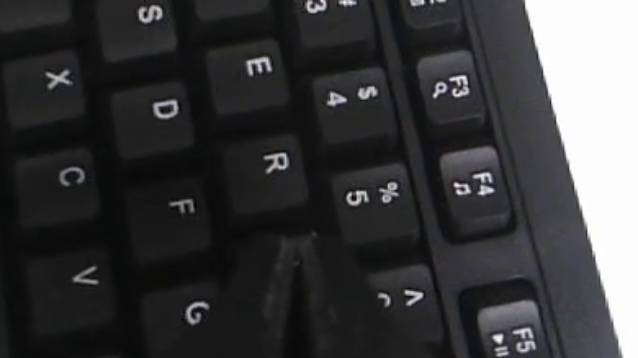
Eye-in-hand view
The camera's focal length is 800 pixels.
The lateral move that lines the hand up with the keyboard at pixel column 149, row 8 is 2.7 cm left.
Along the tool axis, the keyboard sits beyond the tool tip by 5.2 cm.
